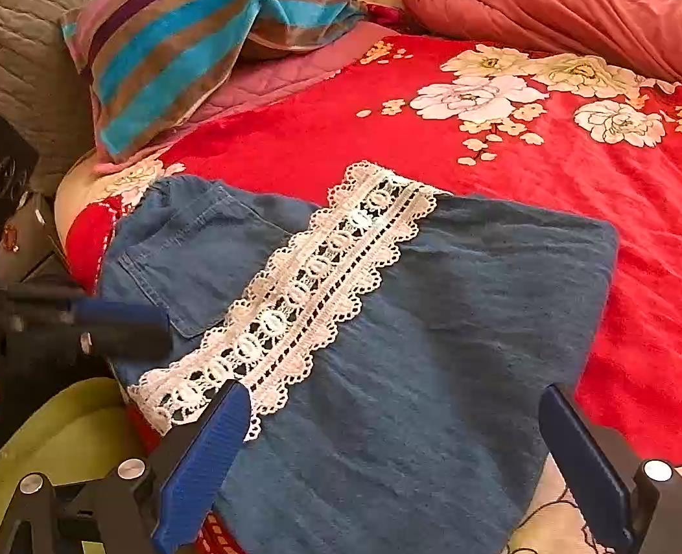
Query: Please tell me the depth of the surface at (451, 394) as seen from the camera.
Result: 15.8 cm
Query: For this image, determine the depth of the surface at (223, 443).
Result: 9.6 cm
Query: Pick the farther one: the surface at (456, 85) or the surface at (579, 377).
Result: the surface at (456, 85)
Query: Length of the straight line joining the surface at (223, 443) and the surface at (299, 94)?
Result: 58.4 cm
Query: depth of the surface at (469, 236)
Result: 20.4 cm
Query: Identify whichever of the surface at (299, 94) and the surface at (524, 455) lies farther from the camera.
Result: the surface at (299, 94)
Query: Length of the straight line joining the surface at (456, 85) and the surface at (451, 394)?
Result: 44.4 cm
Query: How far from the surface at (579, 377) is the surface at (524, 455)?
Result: 4.3 cm
